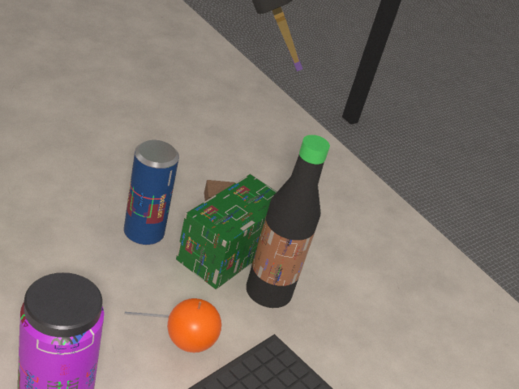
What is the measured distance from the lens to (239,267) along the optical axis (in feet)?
3.23

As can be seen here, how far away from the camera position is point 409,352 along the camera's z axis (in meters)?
0.95

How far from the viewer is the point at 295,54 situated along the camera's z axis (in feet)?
3.69

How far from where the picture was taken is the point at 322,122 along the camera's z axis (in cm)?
262.6

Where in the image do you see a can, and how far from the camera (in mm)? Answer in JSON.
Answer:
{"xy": [150, 191], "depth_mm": 935}

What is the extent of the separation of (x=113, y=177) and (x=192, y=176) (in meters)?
0.11

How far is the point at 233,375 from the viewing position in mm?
850

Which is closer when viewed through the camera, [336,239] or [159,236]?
[159,236]

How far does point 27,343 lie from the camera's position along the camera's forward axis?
70.6 cm

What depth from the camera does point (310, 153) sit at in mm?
832

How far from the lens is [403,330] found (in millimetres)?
979

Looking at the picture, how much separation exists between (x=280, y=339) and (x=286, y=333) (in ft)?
0.09

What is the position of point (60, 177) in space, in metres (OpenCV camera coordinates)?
(-0.271, -0.024, 1.063)

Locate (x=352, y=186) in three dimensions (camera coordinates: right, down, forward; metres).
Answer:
(0.141, -0.012, 1.191)

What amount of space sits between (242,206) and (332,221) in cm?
19.3

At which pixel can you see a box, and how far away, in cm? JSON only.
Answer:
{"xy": [225, 231], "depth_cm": 92.8}

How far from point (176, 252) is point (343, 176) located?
0.33 metres

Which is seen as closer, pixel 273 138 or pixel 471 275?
pixel 471 275

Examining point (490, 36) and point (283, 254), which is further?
point (490, 36)
